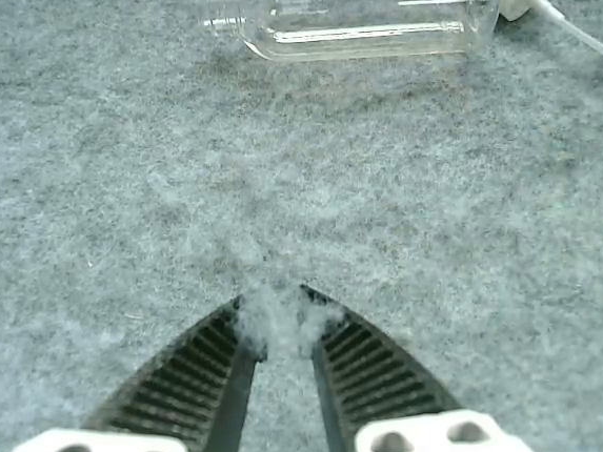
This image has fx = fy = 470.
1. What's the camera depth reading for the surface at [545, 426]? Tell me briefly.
That's 15.0 centimeters.
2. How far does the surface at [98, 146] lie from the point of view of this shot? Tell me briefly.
I'd estimate 19.0 centimeters.
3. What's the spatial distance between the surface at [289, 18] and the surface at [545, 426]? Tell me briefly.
roughly 18.4 centimeters
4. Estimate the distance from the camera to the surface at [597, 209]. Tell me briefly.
I'd estimate 17.6 centimeters.
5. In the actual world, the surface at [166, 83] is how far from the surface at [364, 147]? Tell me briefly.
Approximately 8.7 centimeters.
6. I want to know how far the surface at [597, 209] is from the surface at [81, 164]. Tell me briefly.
About 19.6 centimeters.
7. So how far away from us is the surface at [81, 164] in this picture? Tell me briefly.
I'd say 18.7 centimeters.
